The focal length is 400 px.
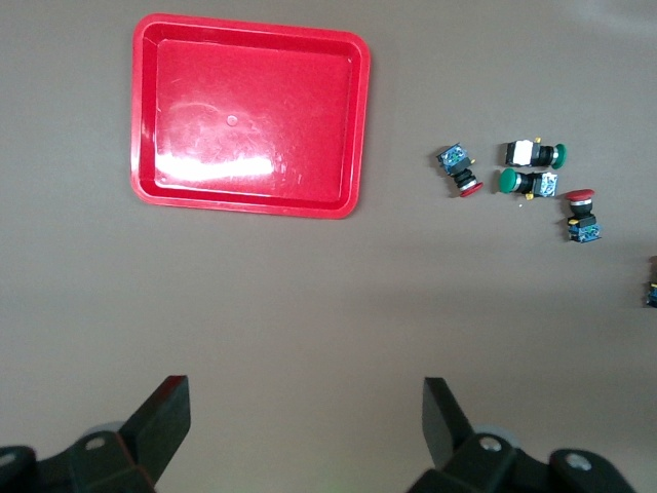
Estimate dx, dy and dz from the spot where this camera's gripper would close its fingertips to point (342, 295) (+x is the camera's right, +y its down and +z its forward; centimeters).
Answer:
(2.7, 0.9, 47.7)

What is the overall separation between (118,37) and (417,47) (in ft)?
1.439

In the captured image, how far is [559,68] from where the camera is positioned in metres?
0.604

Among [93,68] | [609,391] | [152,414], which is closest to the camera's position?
[152,414]

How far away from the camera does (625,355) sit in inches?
26.59

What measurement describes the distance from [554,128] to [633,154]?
0.138m

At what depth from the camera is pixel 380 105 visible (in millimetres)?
602

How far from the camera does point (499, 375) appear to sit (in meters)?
0.671

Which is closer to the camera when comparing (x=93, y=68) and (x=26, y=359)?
(x=93, y=68)

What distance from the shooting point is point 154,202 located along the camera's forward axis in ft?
1.925

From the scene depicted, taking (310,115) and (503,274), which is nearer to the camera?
(310,115)

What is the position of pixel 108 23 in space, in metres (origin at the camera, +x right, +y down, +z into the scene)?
(-0.323, -0.329, 0.570)

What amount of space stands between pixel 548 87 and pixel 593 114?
0.278 feet

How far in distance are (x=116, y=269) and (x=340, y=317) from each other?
36.1cm

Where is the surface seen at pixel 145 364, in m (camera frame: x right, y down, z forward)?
(-0.304, 0.184, 0.644)

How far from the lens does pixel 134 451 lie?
0.112 meters

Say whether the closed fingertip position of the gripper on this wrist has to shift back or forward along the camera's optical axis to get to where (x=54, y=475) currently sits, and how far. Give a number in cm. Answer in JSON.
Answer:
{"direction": "back", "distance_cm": 6.4}

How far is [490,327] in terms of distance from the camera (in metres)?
0.659

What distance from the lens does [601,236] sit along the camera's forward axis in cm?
64.5

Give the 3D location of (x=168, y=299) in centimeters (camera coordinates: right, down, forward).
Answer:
(-25.9, 7.7, 63.1)

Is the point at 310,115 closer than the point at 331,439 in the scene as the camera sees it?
Yes

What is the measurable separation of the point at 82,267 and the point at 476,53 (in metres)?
0.690

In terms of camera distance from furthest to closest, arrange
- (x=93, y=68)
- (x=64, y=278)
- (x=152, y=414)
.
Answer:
1. (x=64, y=278)
2. (x=93, y=68)
3. (x=152, y=414)

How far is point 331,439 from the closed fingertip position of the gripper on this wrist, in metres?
0.573

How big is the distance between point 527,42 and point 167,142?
56.4 cm

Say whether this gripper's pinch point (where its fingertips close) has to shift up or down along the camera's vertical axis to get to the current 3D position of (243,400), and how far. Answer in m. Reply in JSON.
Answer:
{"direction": "down", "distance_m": 0.186}

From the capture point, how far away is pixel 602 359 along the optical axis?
0.675 m
